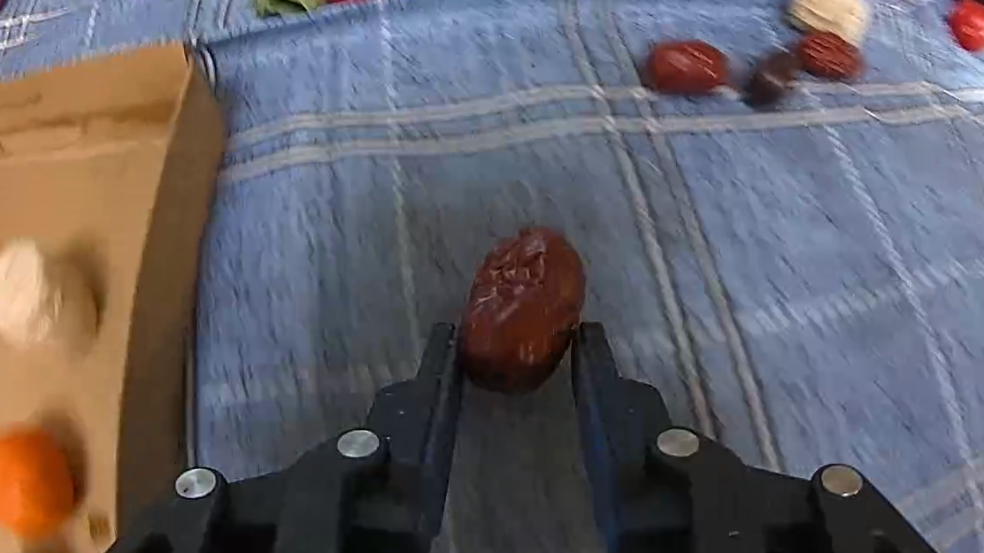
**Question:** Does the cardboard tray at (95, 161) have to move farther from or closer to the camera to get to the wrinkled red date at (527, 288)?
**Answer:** closer

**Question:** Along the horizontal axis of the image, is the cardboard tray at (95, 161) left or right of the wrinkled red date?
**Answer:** left

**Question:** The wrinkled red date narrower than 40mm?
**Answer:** yes

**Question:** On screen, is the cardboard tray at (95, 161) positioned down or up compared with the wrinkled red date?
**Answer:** up

